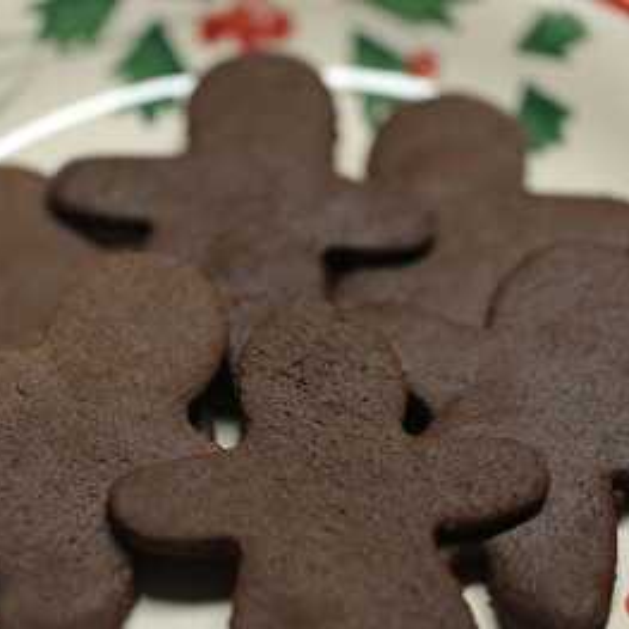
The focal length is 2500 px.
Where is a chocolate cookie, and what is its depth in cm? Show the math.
Location: (249, 190)
Endpoints: (63, 171), (431, 218)
Size in pixels = sqrt((431 - 63)**2 + (218 - 171)**2) = 371 px
True size ~ 6.5 cm
Distance = focal length * true size / size in pixels = 2500 * 6.5 / 371 = 43.8 cm
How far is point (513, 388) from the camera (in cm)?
39.9
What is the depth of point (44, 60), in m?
0.476
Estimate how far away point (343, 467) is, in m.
0.381
